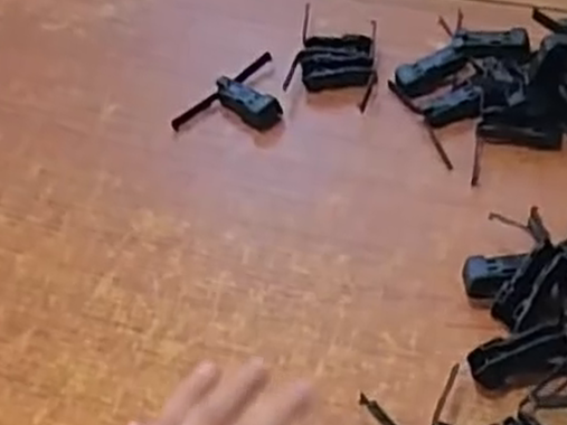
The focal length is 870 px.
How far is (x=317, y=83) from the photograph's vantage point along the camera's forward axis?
56.4 centimetres

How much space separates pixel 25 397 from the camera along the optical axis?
436mm

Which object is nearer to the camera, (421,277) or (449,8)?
(421,277)

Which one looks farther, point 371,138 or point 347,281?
point 371,138

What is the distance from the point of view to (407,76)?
548 millimetres

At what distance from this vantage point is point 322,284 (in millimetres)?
461

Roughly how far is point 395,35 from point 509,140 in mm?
125

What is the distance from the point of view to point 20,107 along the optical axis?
0.594 metres

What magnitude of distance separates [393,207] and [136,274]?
14.8 cm

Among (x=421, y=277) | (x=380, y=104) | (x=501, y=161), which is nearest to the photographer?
(x=421, y=277)

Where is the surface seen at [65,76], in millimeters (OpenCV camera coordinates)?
(-149, -93, 610)

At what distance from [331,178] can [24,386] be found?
0.675 ft

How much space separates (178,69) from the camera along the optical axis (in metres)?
0.590

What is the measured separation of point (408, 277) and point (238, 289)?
0.299 ft

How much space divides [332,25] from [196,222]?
18.8cm

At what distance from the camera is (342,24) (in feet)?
1.982

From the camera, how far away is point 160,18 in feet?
2.077

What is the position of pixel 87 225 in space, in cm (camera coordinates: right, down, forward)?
(-11.4, 0.8, 51.4)

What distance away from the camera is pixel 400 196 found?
0.496 m

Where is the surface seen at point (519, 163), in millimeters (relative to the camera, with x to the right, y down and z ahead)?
(138, -28, 501)

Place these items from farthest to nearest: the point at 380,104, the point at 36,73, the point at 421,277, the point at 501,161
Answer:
1. the point at 36,73
2. the point at 380,104
3. the point at 501,161
4. the point at 421,277

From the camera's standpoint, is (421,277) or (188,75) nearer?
(421,277)

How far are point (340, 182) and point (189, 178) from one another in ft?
0.302
